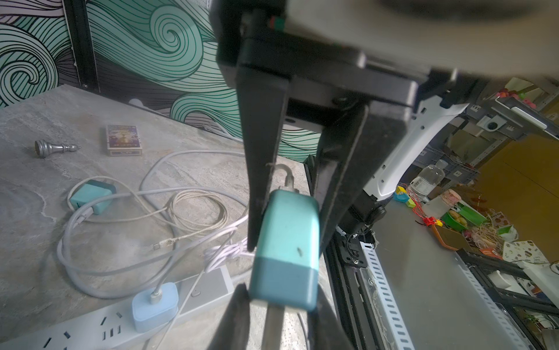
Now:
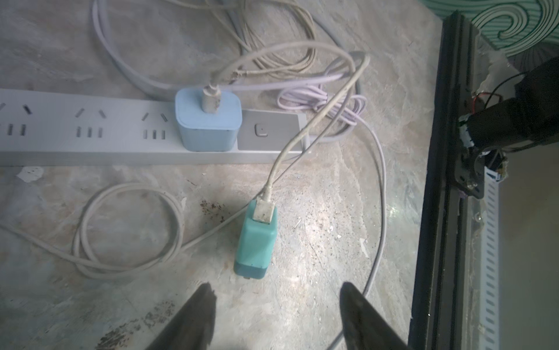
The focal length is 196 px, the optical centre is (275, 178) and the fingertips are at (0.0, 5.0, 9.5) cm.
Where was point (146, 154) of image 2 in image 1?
out of view
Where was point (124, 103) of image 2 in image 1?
[85, 317]
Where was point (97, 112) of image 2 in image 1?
[62, 335]
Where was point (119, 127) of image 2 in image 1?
[82, 339]
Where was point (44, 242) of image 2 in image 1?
out of view
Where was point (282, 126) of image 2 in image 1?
[210, 281]
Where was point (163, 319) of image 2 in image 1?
out of view
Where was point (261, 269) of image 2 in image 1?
out of view
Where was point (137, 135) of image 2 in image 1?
[97, 339]
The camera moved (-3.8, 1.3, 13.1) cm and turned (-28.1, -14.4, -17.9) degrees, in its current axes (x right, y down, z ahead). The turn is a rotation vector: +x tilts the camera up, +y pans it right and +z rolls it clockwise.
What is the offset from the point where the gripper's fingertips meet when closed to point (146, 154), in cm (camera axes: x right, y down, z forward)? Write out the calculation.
Same point in image 1: out of view, so can't triangulate
Depth ~ 16.6 cm
Right of the camera = (x - centre x) * depth / focal length = (146 - 275) * 16.6 / 196 = -10.9 cm
Down from the camera = (y - centre y) * depth / focal length = (154 - 178) * 16.6 / 196 = -2.0 cm
Offset = (right, down, depth) - fingertips = (-10.9, -2.0, 16.6) - (0.0, 5.0, 9.5) = (-10.9, -7.0, 7.1) cm
Would the fingertips close on that exact spot? no
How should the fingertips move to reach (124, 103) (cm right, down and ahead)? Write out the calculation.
Same point in image 1: (85, 317)
Lens distortion: small, but non-square pixels can throw off triangulation
Depth ~ 16.2 cm
Right of the camera ~ -12.5 cm
Down from the camera ~ -5.9 cm
Offset = (right, down, depth) - fingertips = (-12.5, -5.9, 16.2) - (0.0, 5.0, 9.5) = (-12.5, -10.9, 6.7) cm
Would the fingertips close on that exact spot? no
